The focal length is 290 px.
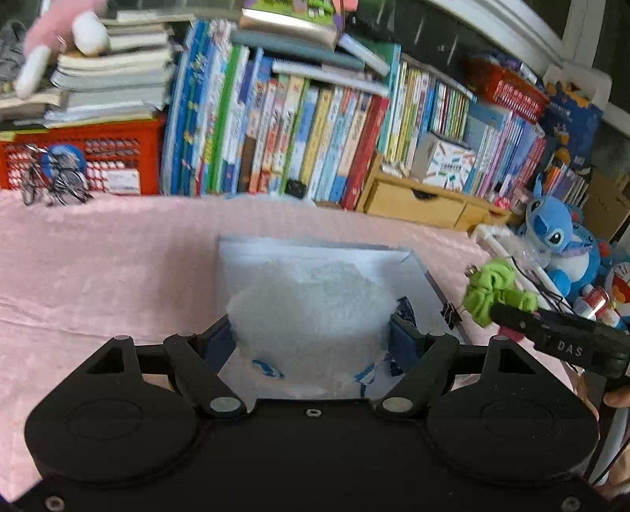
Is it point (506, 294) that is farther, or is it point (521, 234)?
point (521, 234)

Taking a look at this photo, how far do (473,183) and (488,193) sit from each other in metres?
0.07

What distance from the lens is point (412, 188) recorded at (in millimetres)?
554

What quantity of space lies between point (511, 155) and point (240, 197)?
642 mm

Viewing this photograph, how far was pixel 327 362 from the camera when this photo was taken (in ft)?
0.39

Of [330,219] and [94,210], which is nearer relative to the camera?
[94,210]

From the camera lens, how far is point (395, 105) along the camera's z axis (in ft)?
1.65

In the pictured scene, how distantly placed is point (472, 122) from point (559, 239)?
1.120ft

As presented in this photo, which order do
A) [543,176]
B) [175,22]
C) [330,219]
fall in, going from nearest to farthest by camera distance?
[175,22], [330,219], [543,176]

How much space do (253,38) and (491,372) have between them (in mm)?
471

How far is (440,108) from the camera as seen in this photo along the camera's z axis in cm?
52.2

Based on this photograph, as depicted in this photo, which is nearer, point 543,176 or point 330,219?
point 330,219

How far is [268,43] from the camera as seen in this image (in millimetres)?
361

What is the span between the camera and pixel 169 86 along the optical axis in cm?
33.5

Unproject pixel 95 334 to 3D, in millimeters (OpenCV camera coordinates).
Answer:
(-223, 88, 230)

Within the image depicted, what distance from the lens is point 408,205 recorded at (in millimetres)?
563

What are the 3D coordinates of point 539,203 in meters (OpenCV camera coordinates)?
(0.545, -0.108, 0.551)

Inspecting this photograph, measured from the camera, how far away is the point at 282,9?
0.37m

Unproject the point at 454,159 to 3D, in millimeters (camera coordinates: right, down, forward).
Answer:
(290, -182, 535)

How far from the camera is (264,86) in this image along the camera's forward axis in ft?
1.34

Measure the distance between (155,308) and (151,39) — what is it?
36.8 cm

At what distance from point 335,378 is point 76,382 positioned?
0.10 m

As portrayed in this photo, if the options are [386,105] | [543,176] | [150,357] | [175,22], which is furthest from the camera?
[543,176]
